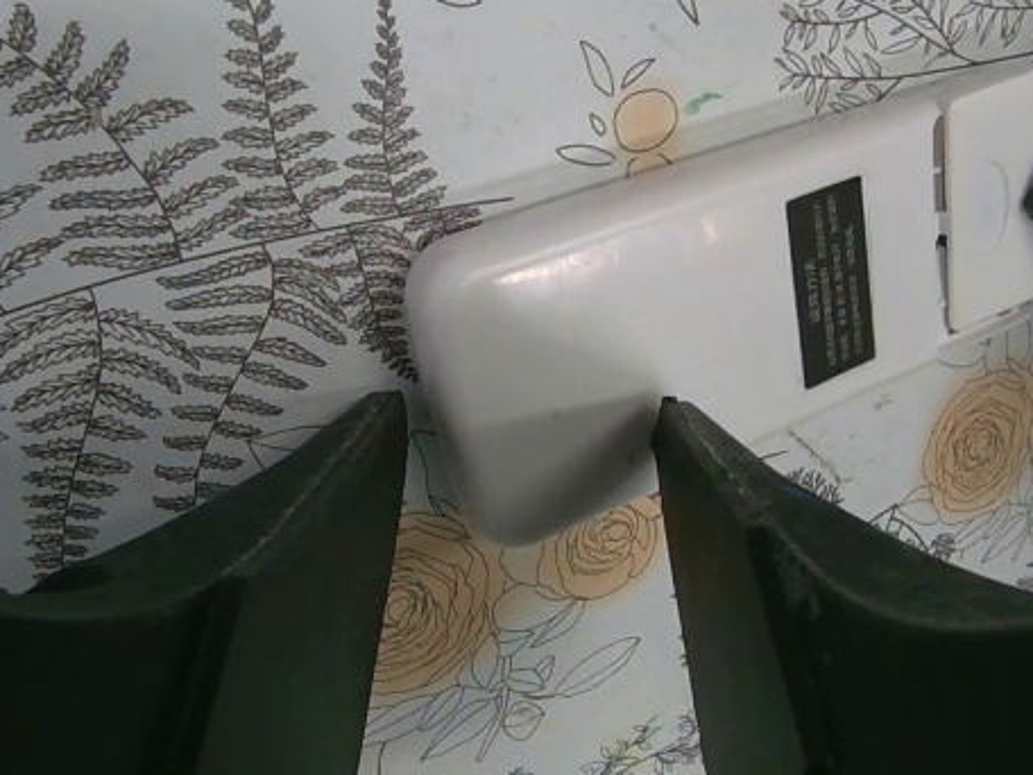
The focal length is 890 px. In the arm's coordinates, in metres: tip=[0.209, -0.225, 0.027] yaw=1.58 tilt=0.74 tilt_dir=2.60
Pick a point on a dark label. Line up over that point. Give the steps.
Dark label: pixel (823, 218)
Going straight down, the gripper lands at: (529, 419)
Offset right in the picture ≈ 0.051 m
Offset up in the picture ≈ 0.032 m
Picture right, in the arm's axes = (cos(yaw), sin(yaw)) = (cos(1.58), sin(1.58)) = (-0.009, 1.000)
Picture up, in the arm's axes = (-sin(yaw), cos(yaw)) = (-1.000, -0.009)
Move = offset right * picture right + offset up * picture up = 0.051 * (-0.009, 1.000) + 0.032 * (-1.000, -0.009) = (-0.032, 0.051) m
New position = tip + move = (0.209, -0.225) + (-0.032, 0.051) = (0.177, -0.174) m
Length of the move = sqrt((-0.032)^2 + 0.051^2) = 0.060 m
Already lined up (within 0.02 m)? 0.060 >= 0.02, so no
